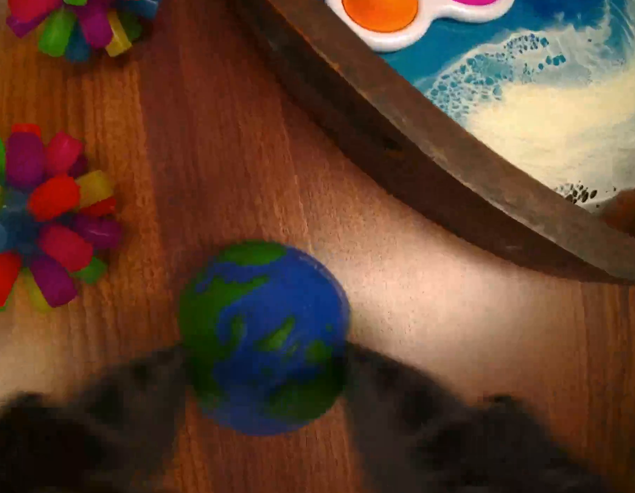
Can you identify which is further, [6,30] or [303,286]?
[6,30]

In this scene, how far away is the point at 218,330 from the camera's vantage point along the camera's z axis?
96 mm

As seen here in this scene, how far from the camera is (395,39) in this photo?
0.14 meters

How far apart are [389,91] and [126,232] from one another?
0.13 metres

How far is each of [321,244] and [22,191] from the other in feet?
0.39

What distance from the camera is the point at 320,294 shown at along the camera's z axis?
0.10 meters

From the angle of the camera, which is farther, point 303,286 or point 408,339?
point 408,339

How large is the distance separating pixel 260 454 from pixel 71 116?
18.9cm

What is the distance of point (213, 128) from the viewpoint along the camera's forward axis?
153 mm

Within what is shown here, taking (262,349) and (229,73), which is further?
(229,73)

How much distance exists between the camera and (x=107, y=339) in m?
0.14

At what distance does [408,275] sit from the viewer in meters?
0.16

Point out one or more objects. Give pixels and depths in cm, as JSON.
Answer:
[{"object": "blue-green globe ball", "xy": [265, 339], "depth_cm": 9.5}]

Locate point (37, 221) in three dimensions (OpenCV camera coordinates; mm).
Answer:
(-91, -9, 95)

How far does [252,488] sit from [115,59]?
0.22m

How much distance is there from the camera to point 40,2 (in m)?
0.10

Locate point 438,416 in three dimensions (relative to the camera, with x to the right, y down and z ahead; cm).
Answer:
(2.9, 3.9, 7.9)

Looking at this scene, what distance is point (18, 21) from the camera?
10.6cm
